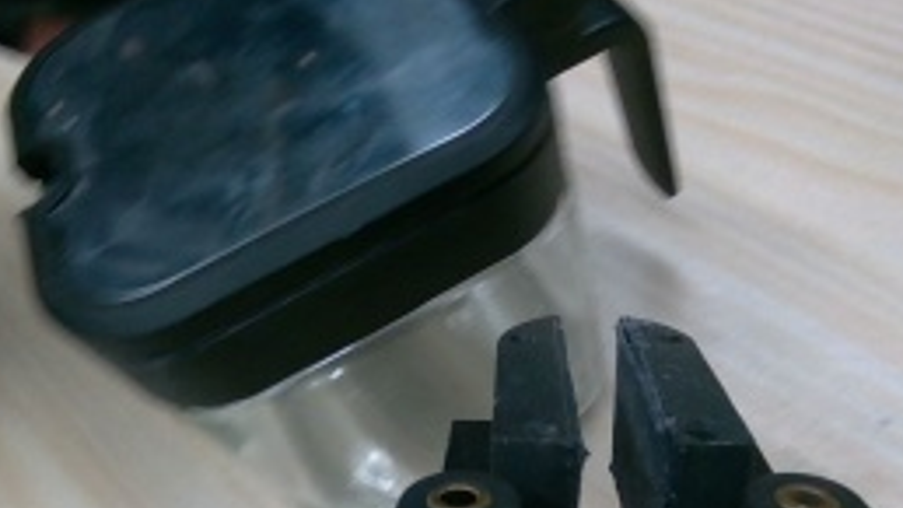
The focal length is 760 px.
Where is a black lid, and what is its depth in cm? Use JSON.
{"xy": [285, 141], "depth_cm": 10.0}
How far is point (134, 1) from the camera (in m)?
0.099
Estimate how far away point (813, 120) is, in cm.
20.1
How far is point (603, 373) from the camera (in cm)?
17.2
